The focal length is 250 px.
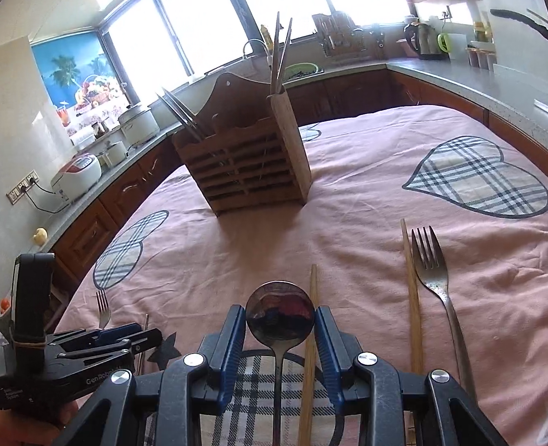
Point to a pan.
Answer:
(526, 20)

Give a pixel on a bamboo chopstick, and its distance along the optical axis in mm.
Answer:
(307, 375), 136 mm

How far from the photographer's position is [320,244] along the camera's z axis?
0.741 feet

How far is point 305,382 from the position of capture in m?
0.133

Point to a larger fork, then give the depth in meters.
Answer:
(436, 285), 0.147 meters

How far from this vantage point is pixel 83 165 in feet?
3.287

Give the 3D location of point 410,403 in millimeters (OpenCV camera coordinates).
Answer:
(44, 57, 56)

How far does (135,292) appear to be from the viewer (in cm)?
26.8

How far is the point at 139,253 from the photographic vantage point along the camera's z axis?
33.9 centimetres

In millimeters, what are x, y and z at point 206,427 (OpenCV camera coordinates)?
(-47, 136, 123)

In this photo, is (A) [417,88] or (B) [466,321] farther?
(A) [417,88]

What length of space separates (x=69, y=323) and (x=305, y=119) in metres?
1.292

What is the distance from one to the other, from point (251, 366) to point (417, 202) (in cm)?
21.2

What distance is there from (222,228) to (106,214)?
100.5 cm

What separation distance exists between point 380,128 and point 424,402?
1.428ft

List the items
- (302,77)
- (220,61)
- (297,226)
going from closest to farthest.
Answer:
(297,226)
(302,77)
(220,61)

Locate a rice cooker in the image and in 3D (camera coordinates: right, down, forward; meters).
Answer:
(76, 175), at (-0.994, -0.268, 0.972)

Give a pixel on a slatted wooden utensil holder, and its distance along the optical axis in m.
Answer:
[248, 167], 0.283 m

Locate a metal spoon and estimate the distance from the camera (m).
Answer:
(281, 318), 0.109 m

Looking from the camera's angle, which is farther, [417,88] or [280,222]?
[417,88]

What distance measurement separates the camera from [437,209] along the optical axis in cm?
20.4

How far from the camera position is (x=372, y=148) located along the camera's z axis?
34.1 cm

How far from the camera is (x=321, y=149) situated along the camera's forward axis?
1.310 ft
